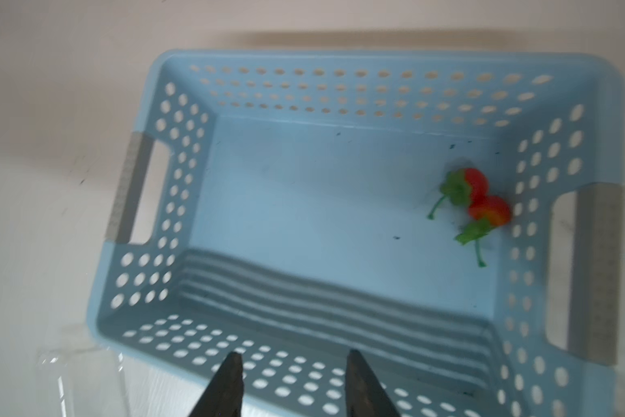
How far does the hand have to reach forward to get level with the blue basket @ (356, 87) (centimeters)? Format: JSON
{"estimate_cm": 16.5}
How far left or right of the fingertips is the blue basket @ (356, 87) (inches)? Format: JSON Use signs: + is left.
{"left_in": -2.1}
